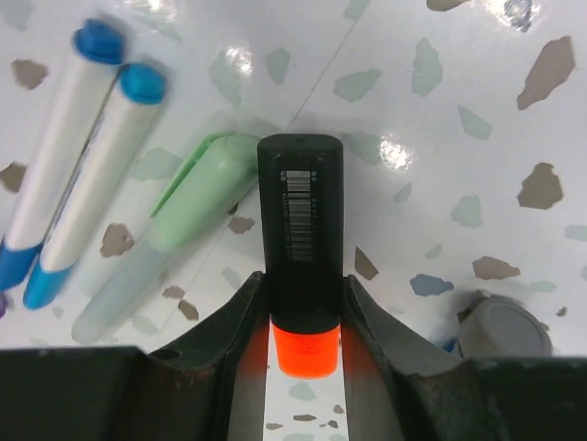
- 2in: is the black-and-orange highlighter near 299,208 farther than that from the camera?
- yes
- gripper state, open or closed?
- Closed on an object
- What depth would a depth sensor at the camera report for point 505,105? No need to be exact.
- 5in
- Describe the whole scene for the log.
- Two dark gripper fingers hold a black marker-like object with an orange end over a white surface speckled with grey-green and brown patches. To the left lie two white pens with blue caps and a pen with a light green cap. A grey cylindrical object sits at the lower right, partly hidden by the gripper.
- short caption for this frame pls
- Gripper holding a marker over a speckled surface
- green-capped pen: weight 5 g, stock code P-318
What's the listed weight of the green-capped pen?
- 5 g
